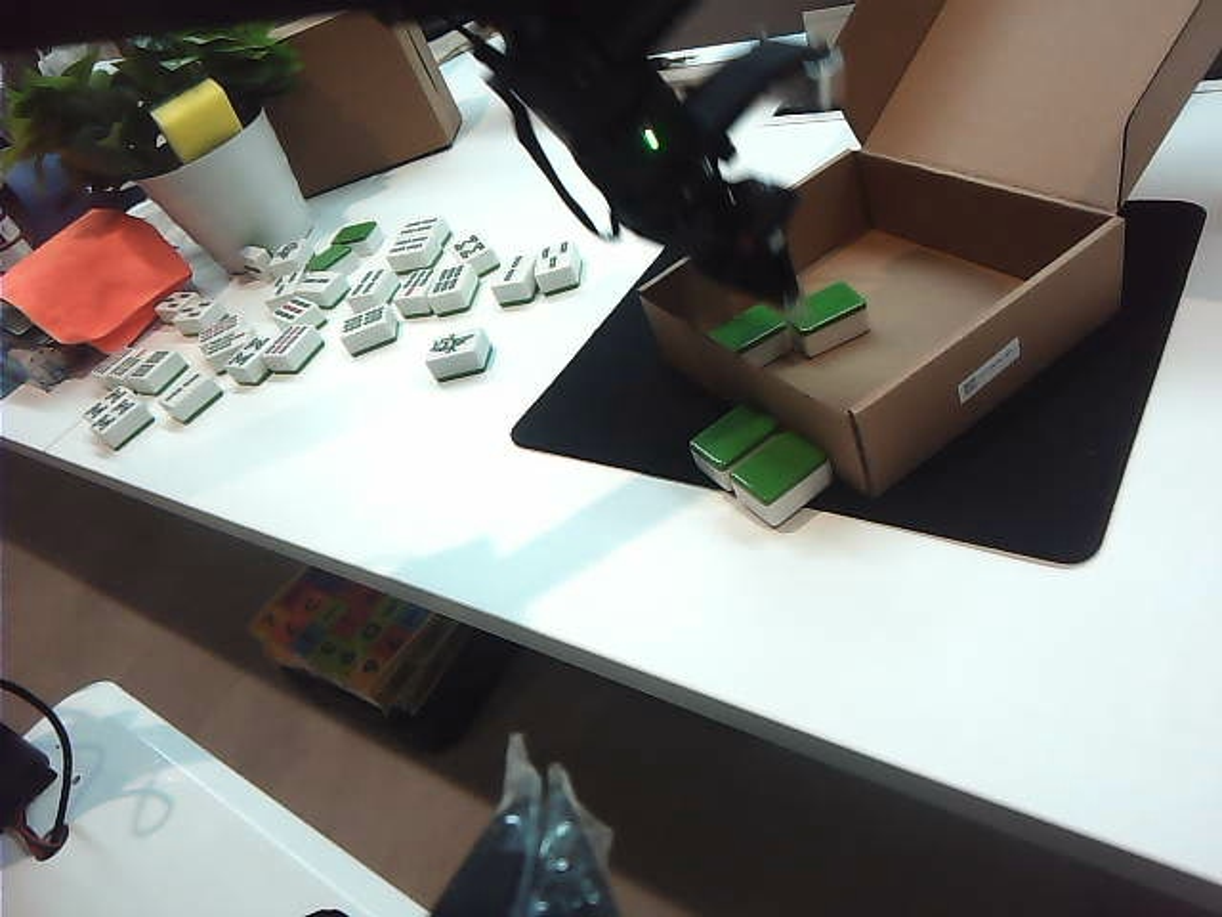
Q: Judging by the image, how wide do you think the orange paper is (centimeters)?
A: around 15.7 cm
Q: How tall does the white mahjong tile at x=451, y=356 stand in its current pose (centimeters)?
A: around 2.2 cm
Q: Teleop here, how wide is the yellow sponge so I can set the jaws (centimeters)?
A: around 7.2 cm
